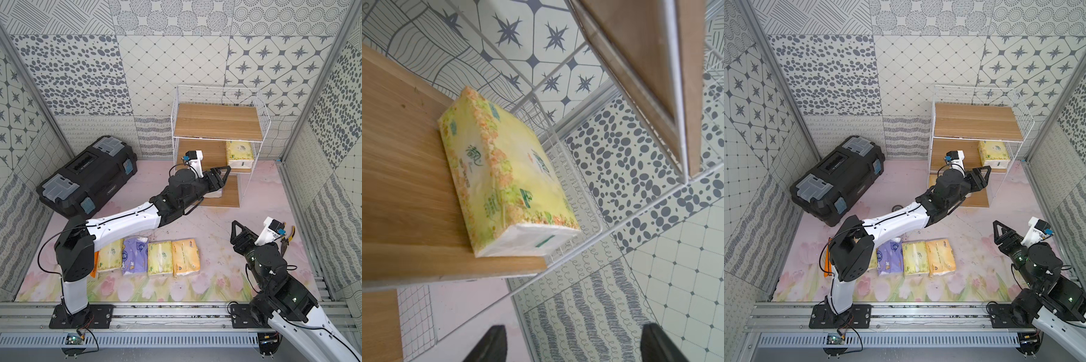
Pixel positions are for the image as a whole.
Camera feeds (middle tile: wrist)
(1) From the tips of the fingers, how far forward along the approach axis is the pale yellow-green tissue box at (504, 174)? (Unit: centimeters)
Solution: 8.9 cm
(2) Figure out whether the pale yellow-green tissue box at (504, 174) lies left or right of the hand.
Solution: left
